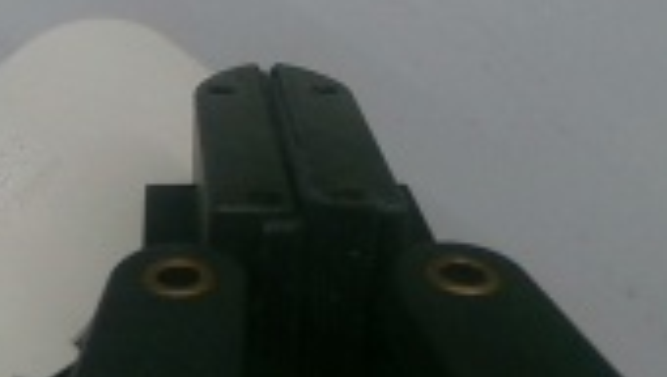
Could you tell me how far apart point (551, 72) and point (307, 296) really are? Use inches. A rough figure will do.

4

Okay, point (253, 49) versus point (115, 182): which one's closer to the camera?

point (115, 182)

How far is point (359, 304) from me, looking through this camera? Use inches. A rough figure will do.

3

